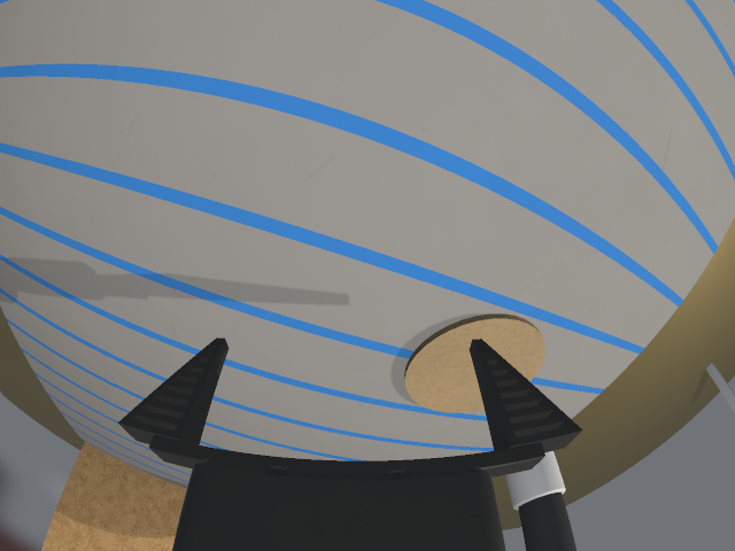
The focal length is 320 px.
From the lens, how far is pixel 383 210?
5.04 inches

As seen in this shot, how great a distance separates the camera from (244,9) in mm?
81

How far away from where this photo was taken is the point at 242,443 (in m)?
0.251

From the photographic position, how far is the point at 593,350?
18.0cm

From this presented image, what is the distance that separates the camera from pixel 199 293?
0.153 meters

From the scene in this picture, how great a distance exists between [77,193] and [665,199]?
0.326m

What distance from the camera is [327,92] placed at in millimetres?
102

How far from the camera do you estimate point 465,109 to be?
104 mm

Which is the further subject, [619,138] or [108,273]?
[108,273]

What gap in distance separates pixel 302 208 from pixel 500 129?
0.285 ft

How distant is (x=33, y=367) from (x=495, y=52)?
1.753 ft

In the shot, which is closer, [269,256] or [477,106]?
[477,106]

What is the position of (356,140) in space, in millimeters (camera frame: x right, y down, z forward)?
(-4, -51, 112)

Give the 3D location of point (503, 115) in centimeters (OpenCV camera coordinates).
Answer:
(5.3, -6.2, 10.4)

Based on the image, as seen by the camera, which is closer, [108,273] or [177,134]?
[177,134]

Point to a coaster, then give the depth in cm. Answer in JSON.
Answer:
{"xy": [450, 365], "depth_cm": 17.5}

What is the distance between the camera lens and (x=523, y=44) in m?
0.087

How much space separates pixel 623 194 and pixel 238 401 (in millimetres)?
276
